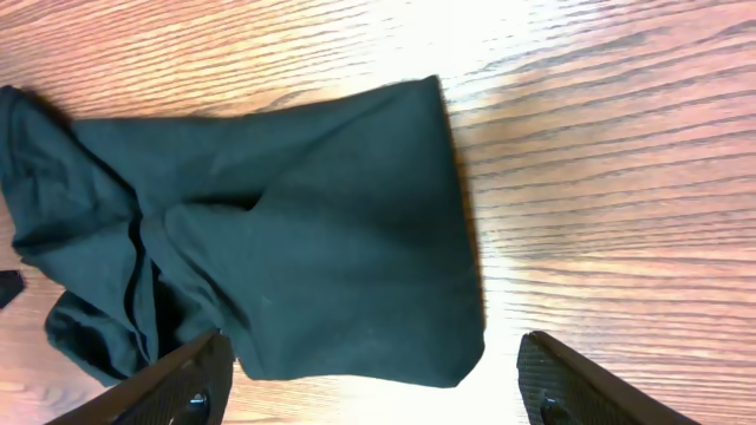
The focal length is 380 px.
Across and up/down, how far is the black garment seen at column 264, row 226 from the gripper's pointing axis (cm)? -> Left 7.3 centimeters, down 4.2 centimeters.
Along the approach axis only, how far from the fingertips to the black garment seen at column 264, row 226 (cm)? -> 15.1 centimeters.
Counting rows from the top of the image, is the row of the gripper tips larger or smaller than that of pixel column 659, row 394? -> Smaller.
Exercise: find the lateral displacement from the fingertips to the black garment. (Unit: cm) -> Left 7.3 centimeters.
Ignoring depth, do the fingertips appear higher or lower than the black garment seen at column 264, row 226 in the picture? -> Lower.
